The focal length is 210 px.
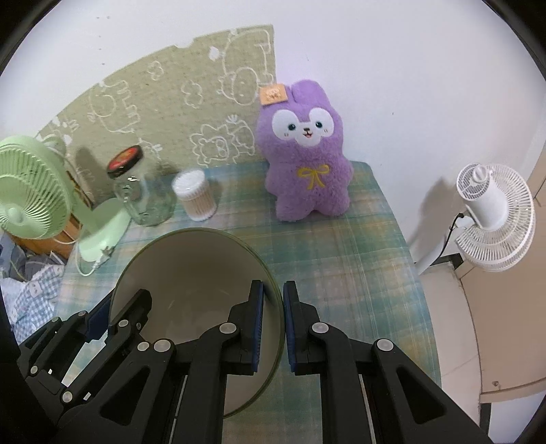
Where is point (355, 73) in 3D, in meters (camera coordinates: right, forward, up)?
(0.143, 0.260, 0.275)

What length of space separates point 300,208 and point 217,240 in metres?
0.19

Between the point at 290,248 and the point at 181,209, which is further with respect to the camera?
the point at 181,209

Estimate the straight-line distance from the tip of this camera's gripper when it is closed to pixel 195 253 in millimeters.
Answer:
62

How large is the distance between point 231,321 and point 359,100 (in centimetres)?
39.7

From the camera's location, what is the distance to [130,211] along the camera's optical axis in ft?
0.97

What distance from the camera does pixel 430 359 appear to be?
177mm

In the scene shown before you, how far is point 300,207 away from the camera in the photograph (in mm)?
301

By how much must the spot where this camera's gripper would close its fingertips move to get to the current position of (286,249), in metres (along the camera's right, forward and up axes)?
(0.020, 0.170, 0.015)

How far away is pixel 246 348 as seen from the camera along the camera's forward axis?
0.229ft

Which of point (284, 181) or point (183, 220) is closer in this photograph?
point (284, 181)

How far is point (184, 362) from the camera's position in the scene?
62mm

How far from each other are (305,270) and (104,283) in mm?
358

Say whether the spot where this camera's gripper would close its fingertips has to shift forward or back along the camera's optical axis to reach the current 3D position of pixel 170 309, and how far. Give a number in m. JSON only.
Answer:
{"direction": "forward", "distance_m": 0.022}

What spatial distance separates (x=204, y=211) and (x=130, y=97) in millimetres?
272

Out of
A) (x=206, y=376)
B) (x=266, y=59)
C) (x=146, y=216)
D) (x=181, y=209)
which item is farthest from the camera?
(x=181, y=209)

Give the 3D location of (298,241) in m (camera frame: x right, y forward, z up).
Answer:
(0.038, 0.305, -0.010)

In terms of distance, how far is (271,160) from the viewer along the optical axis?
0.30m

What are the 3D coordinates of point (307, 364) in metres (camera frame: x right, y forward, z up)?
(0.013, 0.063, -0.046)

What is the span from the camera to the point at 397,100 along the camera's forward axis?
290 mm

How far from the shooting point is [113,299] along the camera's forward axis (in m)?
0.12

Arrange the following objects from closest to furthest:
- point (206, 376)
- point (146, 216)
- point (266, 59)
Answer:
point (206, 376), point (266, 59), point (146, 216)

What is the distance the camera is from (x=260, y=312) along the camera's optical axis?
89 mm

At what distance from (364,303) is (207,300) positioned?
192 millimetres

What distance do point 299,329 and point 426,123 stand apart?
49.2cm

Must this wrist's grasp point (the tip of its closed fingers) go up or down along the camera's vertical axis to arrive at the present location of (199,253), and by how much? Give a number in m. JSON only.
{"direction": "up", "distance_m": 0.023}
